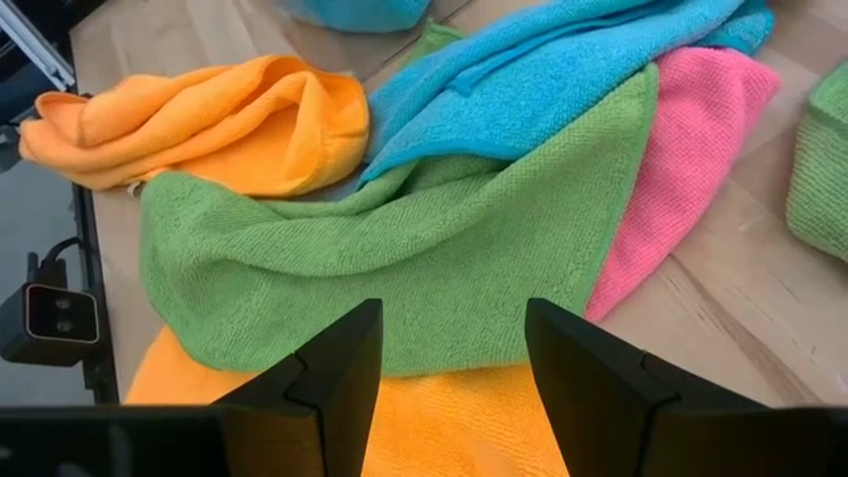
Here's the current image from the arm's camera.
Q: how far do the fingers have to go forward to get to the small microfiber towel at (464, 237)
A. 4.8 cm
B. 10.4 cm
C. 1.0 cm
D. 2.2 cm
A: B
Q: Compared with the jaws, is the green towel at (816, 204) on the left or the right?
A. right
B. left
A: A
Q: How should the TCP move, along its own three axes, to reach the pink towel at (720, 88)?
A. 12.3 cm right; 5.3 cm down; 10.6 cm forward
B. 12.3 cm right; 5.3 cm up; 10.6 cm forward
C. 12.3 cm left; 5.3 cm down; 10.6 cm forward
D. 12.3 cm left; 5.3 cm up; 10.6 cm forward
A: B
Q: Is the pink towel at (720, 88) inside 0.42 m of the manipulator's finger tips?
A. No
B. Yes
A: B
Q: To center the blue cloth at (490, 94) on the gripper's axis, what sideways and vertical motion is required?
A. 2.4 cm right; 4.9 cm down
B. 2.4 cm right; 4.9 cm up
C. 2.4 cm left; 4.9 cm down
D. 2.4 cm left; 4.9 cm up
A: B
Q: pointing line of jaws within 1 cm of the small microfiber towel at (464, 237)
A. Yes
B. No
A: B
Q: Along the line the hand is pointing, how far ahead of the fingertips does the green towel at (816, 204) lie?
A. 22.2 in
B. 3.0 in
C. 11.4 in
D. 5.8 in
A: B
